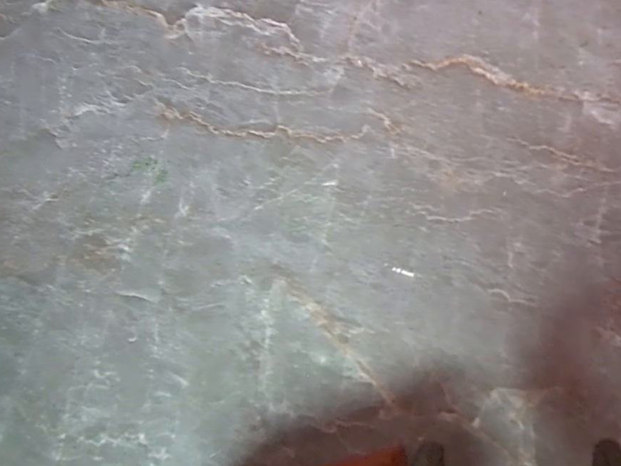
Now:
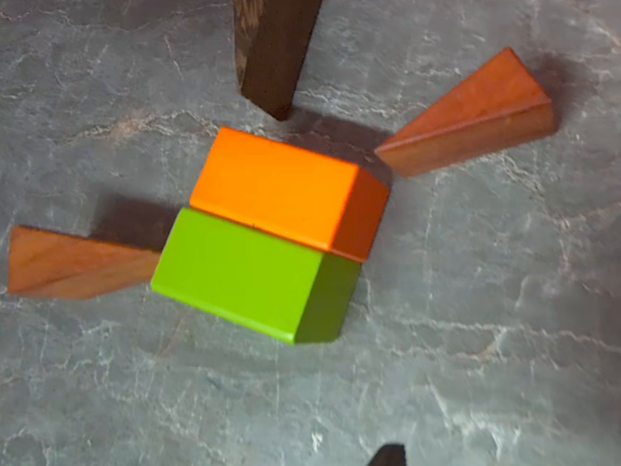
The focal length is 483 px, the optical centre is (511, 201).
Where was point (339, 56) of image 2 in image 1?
out of view
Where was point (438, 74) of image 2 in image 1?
[113, 443]
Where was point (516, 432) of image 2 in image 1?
out of view
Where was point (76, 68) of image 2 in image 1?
out of view
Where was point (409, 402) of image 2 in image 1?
out of view
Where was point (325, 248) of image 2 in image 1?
out of view
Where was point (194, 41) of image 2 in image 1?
out of view
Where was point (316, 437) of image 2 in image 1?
out of view
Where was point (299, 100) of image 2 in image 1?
out of view
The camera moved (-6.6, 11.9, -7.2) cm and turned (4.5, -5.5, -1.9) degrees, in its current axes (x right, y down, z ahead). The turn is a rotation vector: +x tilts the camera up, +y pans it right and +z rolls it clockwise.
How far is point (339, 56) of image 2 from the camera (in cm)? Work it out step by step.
In image 1: out of view, so can't triangulate
Depth by eye ≈ 21.6 cm
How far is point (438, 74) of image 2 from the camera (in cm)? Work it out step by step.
In image 1: (113, 443)
Lens distortion: small, but non-square pixels can throw off triangulation
Depth by eye ≈ 20.6 cm
